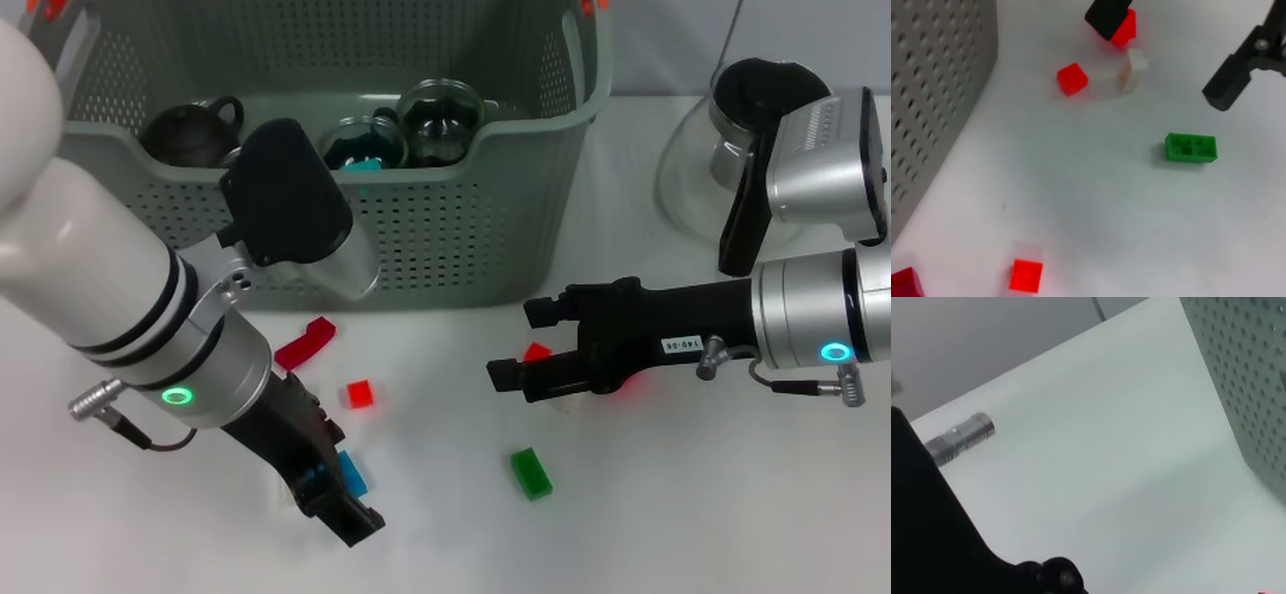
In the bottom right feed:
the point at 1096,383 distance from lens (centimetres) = 62.3
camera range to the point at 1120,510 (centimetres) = 47.6
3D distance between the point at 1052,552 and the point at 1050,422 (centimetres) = 15.3
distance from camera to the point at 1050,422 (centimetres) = 60.2
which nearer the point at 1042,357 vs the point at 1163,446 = point at 1163,446
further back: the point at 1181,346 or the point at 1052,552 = point at 1181,346
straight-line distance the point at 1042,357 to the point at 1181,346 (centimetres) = 14.2
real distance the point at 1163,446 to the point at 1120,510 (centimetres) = 6.0
